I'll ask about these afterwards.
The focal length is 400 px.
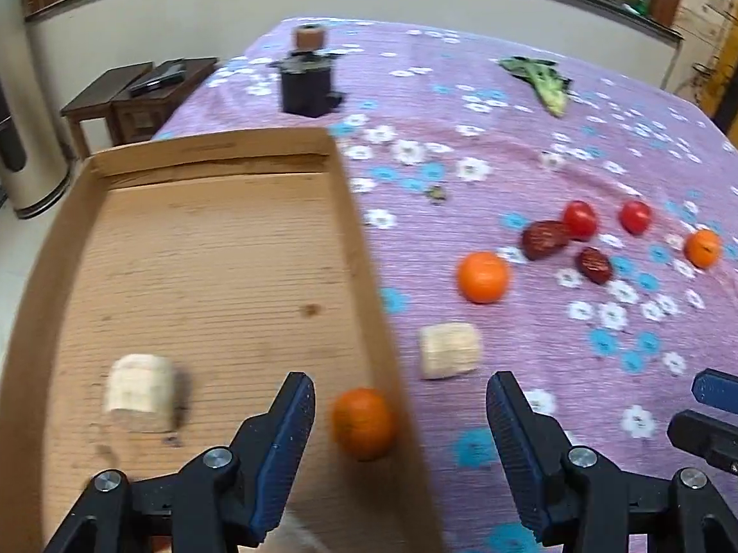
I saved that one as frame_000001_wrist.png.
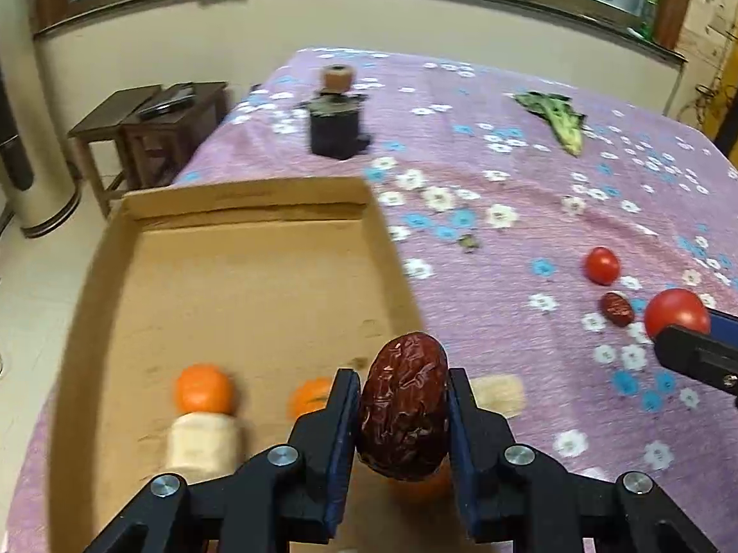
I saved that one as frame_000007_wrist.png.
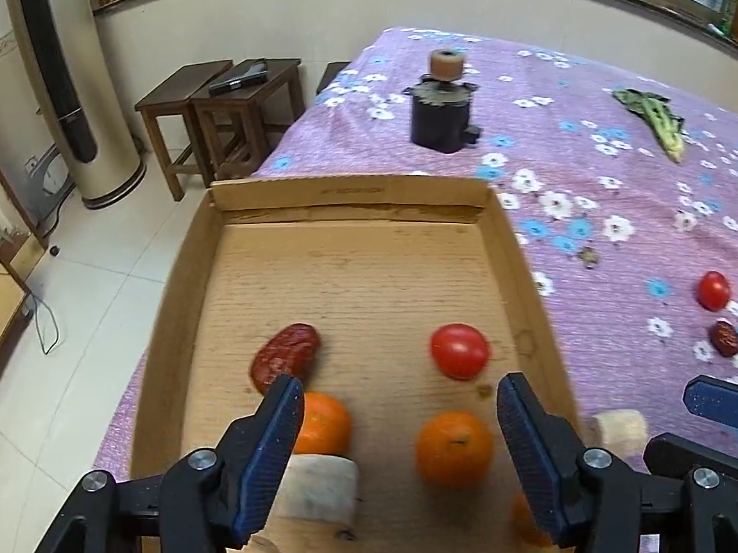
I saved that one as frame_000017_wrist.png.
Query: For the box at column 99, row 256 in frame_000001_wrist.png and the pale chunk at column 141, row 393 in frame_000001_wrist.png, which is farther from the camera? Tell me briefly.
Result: Farther: the box
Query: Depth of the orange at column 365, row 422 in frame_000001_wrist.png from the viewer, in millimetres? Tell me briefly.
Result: 159 mm, roughly.
